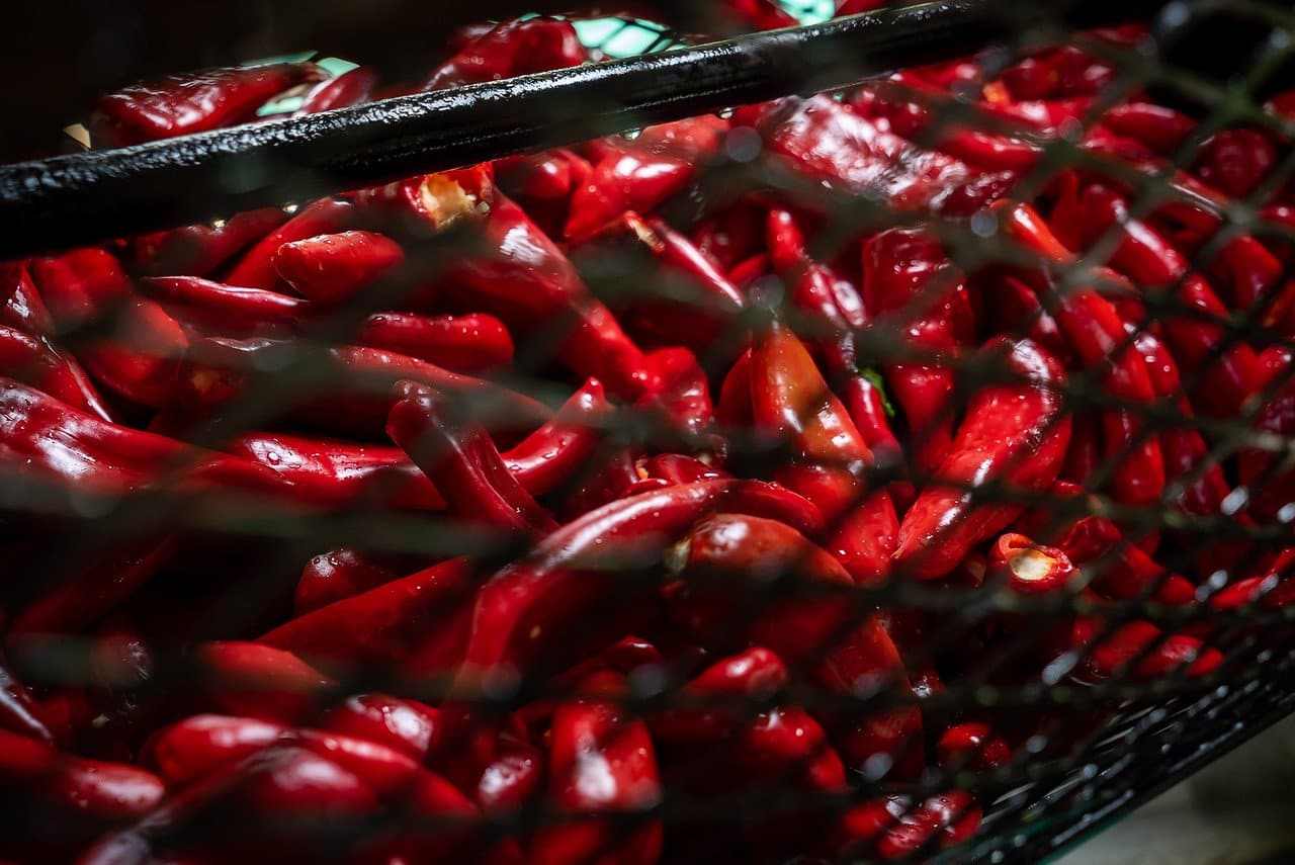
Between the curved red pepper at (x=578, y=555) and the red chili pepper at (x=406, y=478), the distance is 66mm.
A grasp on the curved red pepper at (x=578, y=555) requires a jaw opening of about 33mm.
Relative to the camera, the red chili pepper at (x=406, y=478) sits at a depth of 363mm.
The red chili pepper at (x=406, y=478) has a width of 21mm.
